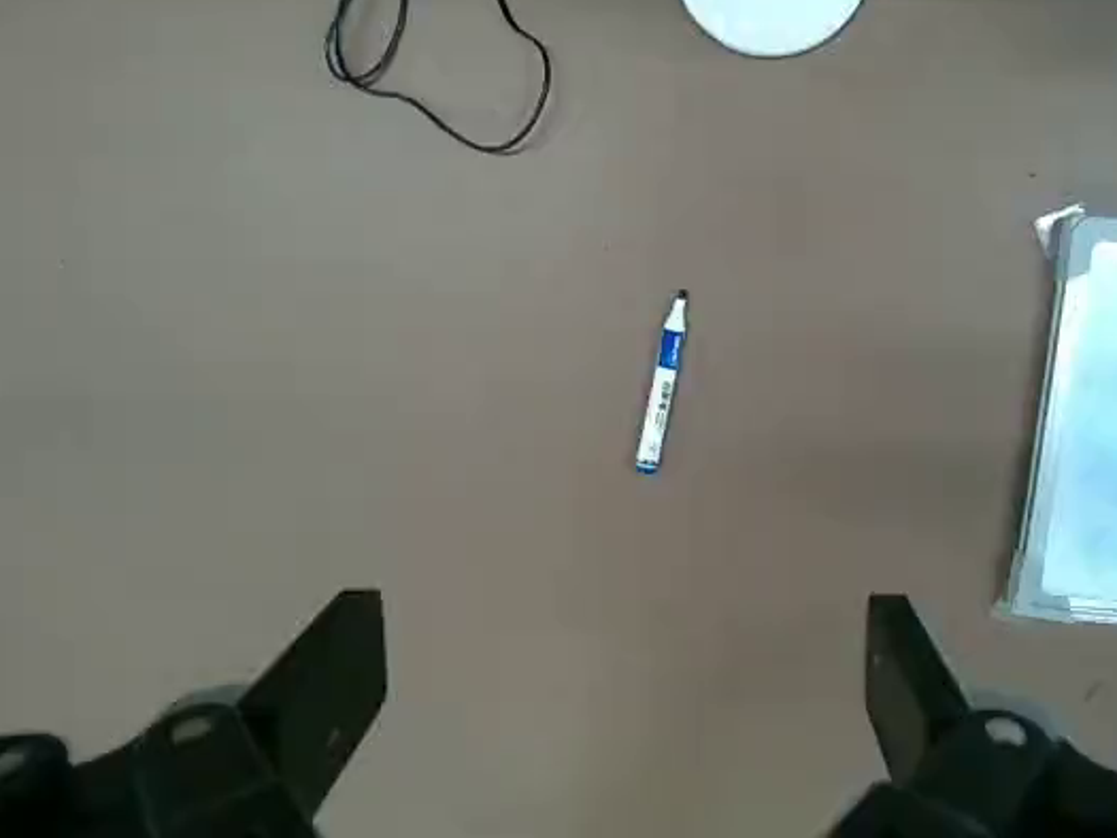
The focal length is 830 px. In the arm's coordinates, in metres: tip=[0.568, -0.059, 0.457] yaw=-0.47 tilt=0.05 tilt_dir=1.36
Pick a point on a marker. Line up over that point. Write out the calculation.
Marker: pixel (673, 332)
Where the gripper would land: (680, 357)
Error right in the picture: about -0.005 m
Error up in the picture: about 0.019 m
Picture right, in the arm's axes = (cos(yaw), sin(yaw)) = (cos(-0.47), sin(-0.47)) = (0.892, -0.453)
Picture up, in the arm's axes = (-sin(yaw), cos(yaw)) = (0.453, 0.892)
Move = error right * picture right + error up * picture up = -0.005 * (0.892, -0.453) + 0.019 * (0.453, 0.892) = (0.004, 0.019) m
Goal = tip + move = (0.568, -0.059) + (0.004, 0.019) = (0.572, -0.040) m
Length of the move = sqrt(0.004^2 + 0.019^2) = 0.019 m
Already lined up (within 0.02 m)? 0.019 < 0.02, so yes
